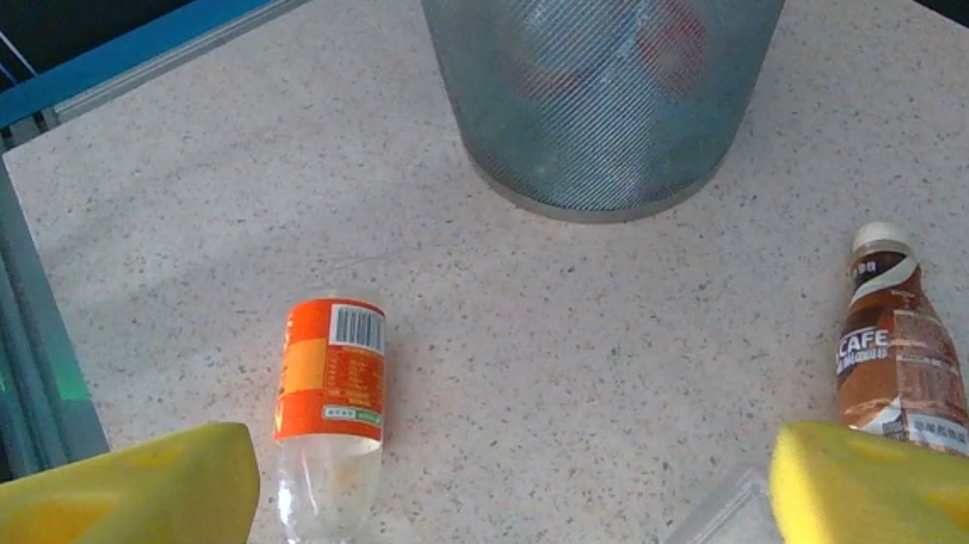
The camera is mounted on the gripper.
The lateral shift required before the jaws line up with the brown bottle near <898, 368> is 19.7 cm to the right.
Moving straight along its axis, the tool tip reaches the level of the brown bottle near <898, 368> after 19.5 cm.
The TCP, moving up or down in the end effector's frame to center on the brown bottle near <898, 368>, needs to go 14.7 cm down.
